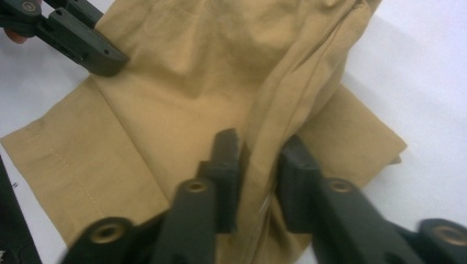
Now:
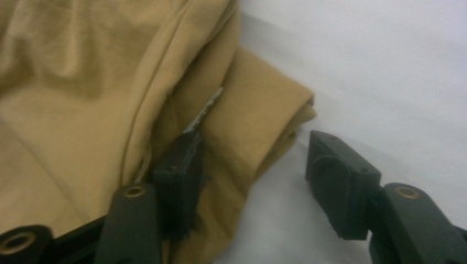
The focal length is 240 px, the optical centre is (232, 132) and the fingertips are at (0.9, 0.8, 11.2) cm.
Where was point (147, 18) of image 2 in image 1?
[269, 39]
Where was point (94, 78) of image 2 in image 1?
[198, 78]
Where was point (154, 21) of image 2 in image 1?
[275, 44]
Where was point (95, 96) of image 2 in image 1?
[194, 93]
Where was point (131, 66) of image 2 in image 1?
[237, 76]
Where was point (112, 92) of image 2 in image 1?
[210, 94]
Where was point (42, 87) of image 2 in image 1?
[149, 75]
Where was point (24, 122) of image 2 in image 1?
[130, 102]
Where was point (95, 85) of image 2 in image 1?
[197, 84]
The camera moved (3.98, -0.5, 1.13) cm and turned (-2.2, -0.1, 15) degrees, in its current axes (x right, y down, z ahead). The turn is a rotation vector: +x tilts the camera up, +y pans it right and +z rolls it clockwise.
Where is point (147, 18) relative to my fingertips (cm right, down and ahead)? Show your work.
Same point in image 1: (269, 39)
Lens distortion: small
Without the rotation = (269, 39) rotated by (2.2, 0.1, -15) degrees = (243, 22)
Disparity in x = 243 − 147 = 96 px
Pixels from centre = 243 − 232 = 11 px
Depth = (focal length × move right − pixels from centre × move ahead) ÷ disparity = (240 × 3.98 − 11 × 1.13) ÷ 96 = (955.2 − 12.43) ÷ 96 = 942.77 ÷ 96 = 9.8 cm
Right of the camera = (x − centre x) × depth ÷ focal length = (147 − 232) × 9.8 ÷ 240 = -3.5 cm
Down from the camera = (y − centre y) × depth ÷ focal length = (18 − 132) × 9.8 ÷ 240 = -4.7 cm
From the fingertips = (right, down, depth) − fingertips = (-3.5, -4.7, 9.8) − (0.9, 0.8, 11.2) = (-4.4, -5.5, -1.4) cm
Between the fingers? no
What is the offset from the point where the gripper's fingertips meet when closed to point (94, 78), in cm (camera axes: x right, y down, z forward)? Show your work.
Same point in image 1: (198, 78)
Lens distortion: small
Without the rotation = (198, 78) rotated by (2.2, 0.1, -15) degrees = (184, 79)
Disparity in x = 184 − 94 = 90 px
Pixels from centre = 184 − 232 = -48 px
Depth = (focal length × move right − pixels from centre × move ahead) ÷ disparity = (240 × 3.98 − (-48) × 1.13) ÷ 90 = (955.2 − (-54.24)) ÷ 90 = 1009.44 ÷ 90 = 11.2 cm
Right of the camera = (x − centre x) × depth ÷ focal length = (94 − 232) × 11.2 ÷ 240 = -6.4 cm
Down from the camera = (y − centre y) × depth ÷ focal length = (78 − 132) × 11.2 ÷ 240 = -2.5 cm
From the fingertips = (right, down, depth) − fingertips = (-6.4, -2.5, 11.2) − (0.9, 0.8, 11.2) = (-7.3, -3.3, 0.0) cm
Between the fingers? no
